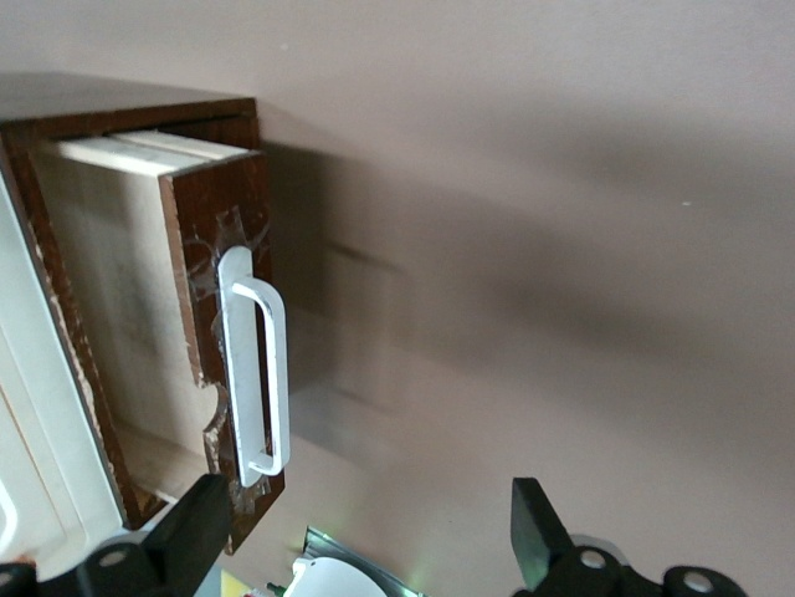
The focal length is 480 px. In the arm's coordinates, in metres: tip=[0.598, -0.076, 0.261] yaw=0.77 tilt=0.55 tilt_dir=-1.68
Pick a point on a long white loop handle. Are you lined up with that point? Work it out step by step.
Long white loop handle: at (256, 368)
Where the gripper would land: (526, 222)
Gap right in the picture ≈ -0.166 m
Gap up in the picture ≈ -0.094 m
Picture right, in the arm's axes = (cos(yaw), sin(yaw)) = (cos(0.77), sin(0.77)) = (0.718, 0.696)
Picture up, in the arm's axes = (-sin(yaw), cos(yaw)) = (-0.696, 0.718)
Move = gap right × picture right + gap up × picture up = -0.166 × (0.718, 0.696) + (-0.094) × (-0.696, 0.718) = (-0.054, -0.183) m
New position = tip + move = (0.598, -0.076) + (-0.054, -0.183) = (0.544, -0.259) m
Length of the move = √((-0.054)² + (-0.183)²) = 0.191 m
Lined up (within 0.02 m)? 0.191 ≥ 0.02, so no
